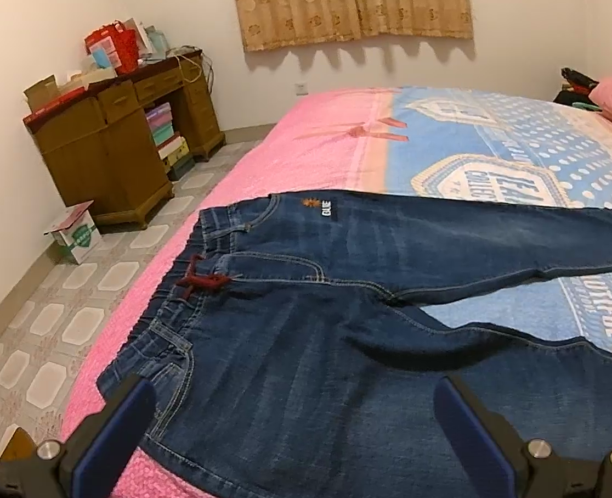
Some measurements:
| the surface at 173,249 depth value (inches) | 21 |
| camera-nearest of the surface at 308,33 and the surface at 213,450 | surface at 213,450 |
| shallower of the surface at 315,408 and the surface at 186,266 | surface at 315,408 |
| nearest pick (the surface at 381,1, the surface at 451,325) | surface at 451,325 |
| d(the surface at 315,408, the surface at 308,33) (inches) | 89 |
